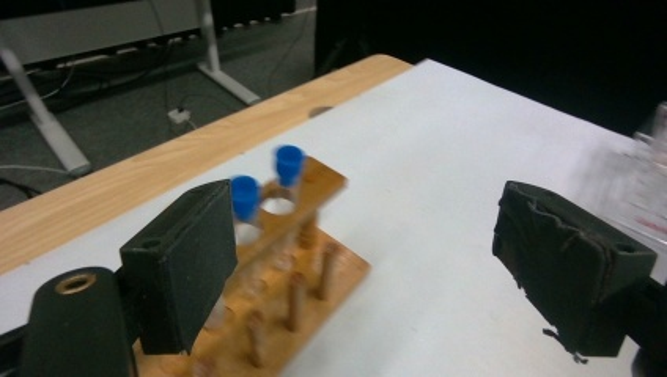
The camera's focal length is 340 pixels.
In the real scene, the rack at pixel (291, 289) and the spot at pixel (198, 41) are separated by 224.6 cm, point to point.
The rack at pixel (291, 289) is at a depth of 18.9 cm.
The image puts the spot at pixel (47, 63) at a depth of 158.4 cm.
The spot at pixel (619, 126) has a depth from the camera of 84.0 cm.
